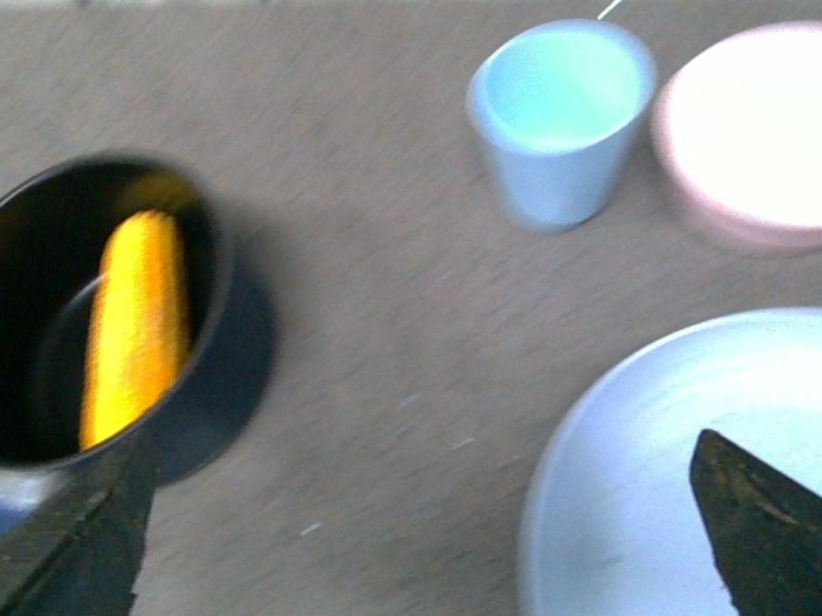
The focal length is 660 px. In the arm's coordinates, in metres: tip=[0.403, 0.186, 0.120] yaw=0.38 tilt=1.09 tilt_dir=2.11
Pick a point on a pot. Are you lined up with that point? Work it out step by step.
Pot: at (75, 330)
Where the gripper would land if lowered vertically: (519, 608)
Error right in the picture ≈ -0.249 m
Error up in the picture ≈ 0.160 m
Picture right, in the arm's axes = (cos(yaw), sin(yaw)) = (cos(0.38), sin(0.38)) = (0.929, 0.371)
Picture up, in the arm's axes = (-sin(yaw), cos(yaw)) = (-0.371, 0.929)
Move = error right * picture right + error up * picture up = -0.249 * (0.929, 0.371) + 0.160 * (-0.371, 0.929) = (-0.291, 0.056) m
New position = tip + move = (0.403, 0.186) + (-0.291, 0.056) = (0.112, 0.242) m
Distance to move = sqrt((-0.291)^2 + 0.056^2) = 0.296 m
Lined up (within 0.02 m)? 0.296 >= 0.02, so no
